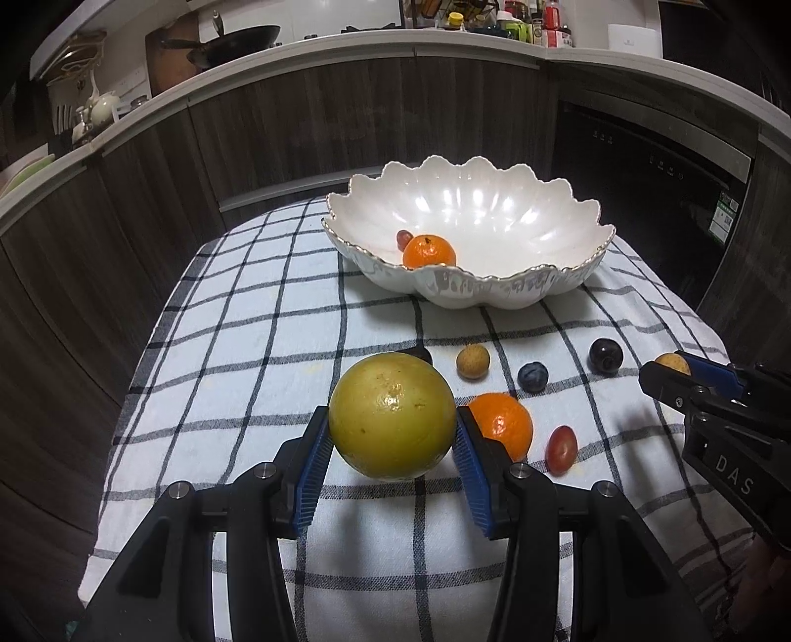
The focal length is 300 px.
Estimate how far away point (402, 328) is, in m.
0.243
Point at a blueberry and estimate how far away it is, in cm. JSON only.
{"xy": [534, 375], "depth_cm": 18.5}
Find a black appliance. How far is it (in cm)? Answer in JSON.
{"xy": [605, 137], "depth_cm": 45.9}
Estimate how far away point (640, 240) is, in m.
0.480
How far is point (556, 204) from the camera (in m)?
0.297
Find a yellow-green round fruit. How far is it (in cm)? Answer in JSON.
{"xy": [391, 406], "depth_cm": 9.1}
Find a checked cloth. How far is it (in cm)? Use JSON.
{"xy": [267, 315], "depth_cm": 26.5}
